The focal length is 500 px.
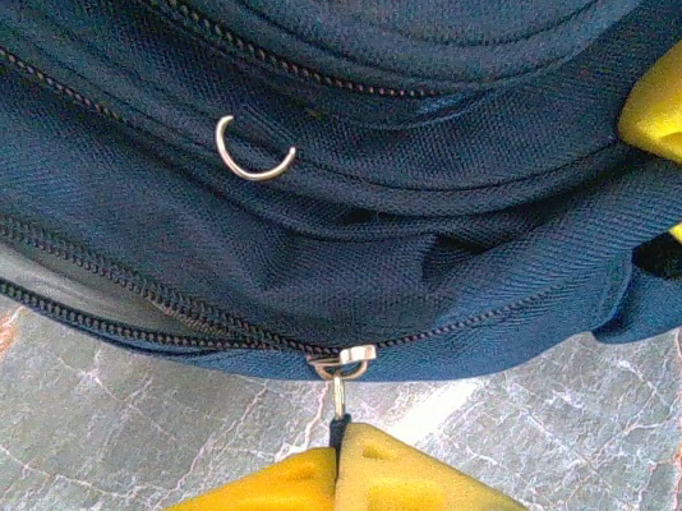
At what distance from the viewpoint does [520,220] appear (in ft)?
0.338

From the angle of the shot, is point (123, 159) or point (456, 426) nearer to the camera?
point (123, 159)

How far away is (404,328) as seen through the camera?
4.13 inches

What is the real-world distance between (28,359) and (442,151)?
0.118 metres

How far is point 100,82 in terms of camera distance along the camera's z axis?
3.46 inches

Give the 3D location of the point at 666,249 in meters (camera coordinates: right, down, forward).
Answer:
(0.078, -0.001, 0.122)

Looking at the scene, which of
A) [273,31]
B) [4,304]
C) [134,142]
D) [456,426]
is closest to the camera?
[273,31]

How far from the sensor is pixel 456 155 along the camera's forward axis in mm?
97

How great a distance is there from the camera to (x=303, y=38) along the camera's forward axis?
77 millimetres

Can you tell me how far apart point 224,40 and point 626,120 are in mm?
73

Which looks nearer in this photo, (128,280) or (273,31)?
(273,31)

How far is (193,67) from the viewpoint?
0.289ft

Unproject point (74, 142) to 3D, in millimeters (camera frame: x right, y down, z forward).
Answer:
(-51, -21, 95)

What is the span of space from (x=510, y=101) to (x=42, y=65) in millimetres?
84

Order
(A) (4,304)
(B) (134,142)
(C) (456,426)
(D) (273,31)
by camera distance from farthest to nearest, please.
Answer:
(C) (456,426) > (A) (4,304) > (B) (134,142) > (D) (273,31)

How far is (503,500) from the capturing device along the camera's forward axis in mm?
66

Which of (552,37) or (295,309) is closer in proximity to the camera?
(552,37)

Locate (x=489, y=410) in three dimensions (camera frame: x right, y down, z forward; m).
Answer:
(0.049, 0.051, 0.163)

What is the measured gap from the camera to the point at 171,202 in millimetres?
99

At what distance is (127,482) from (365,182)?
4.14 inches

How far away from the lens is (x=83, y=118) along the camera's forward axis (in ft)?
0.310

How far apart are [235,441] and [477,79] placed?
0.114m

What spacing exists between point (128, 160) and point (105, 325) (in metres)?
0.041
